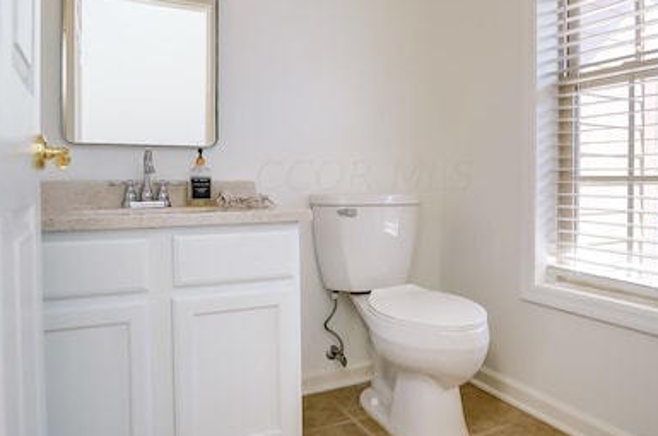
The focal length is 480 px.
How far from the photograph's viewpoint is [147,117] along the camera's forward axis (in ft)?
6.20

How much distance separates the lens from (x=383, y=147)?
237 cm

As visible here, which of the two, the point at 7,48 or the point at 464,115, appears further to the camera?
the point at 464,115

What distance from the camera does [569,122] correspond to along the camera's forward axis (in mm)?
1866

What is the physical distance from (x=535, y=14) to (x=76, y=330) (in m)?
1.95

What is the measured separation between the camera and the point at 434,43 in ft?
7.97

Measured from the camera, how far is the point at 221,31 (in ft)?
6.54

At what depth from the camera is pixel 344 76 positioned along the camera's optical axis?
2.25 metres

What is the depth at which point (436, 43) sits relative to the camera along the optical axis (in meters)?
2.42

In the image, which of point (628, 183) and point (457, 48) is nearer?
point (628, 183)

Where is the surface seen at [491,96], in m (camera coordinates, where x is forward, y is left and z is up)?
(2.11, -0.75, 0.56)

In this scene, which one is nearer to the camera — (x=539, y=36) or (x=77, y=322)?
(x=77, y=322)

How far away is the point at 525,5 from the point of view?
1.88 metres

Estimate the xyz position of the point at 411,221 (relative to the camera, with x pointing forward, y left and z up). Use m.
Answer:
(2.13, -0.37, -0.01)

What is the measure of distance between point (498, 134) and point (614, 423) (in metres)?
1.19

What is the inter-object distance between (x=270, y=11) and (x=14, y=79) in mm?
1618

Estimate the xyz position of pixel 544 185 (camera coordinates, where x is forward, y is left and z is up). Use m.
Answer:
(1.92, -0.90, 0.14)

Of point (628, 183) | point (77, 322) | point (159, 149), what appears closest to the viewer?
point (77, 322)

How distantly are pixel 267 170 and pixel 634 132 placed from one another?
4.75ft

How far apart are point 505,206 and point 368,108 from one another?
0.80 m

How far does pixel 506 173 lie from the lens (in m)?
2.05

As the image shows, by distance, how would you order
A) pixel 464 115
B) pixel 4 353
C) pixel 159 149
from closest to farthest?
1. pixel 4 353
2. pixel 159 149
3. pixel 464 115

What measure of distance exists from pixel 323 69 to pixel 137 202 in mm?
1000
